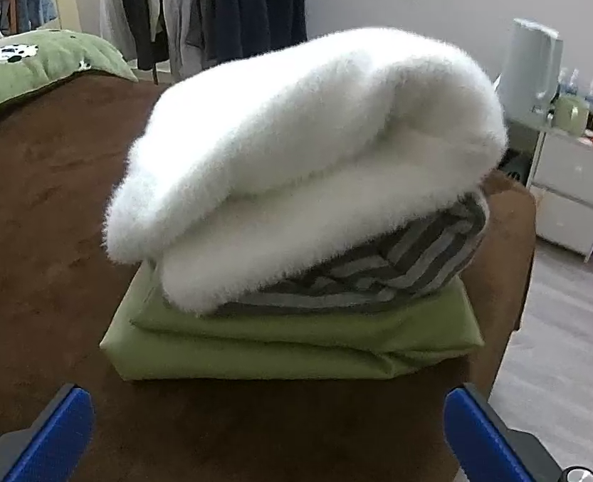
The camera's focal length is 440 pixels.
### How far into the scene is the spot at (153, 1), counting from the camera in cm? Format: JSON
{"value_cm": 135.0}

### The spot at (214, 417) — depth in cm? Format: JSON
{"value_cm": 29.9}

### Along the viewing direction, how far away is the spot at (406, 14) in cm? Format: JSON
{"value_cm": 134.5}

